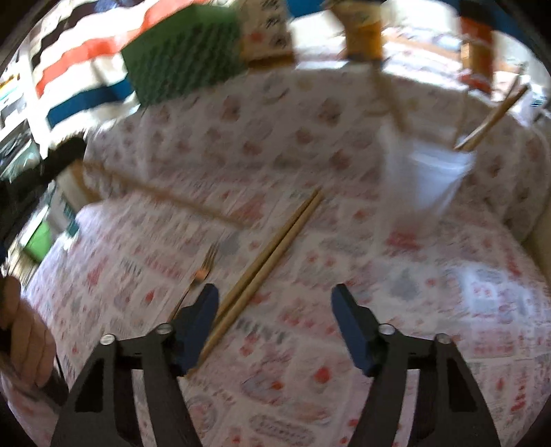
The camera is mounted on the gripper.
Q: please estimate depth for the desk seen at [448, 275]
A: Its depth is about 0.149 m.
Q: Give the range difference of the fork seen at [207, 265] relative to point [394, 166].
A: It's 0.045 m farther away.
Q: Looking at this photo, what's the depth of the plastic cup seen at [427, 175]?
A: Estimated at 0.134 m.
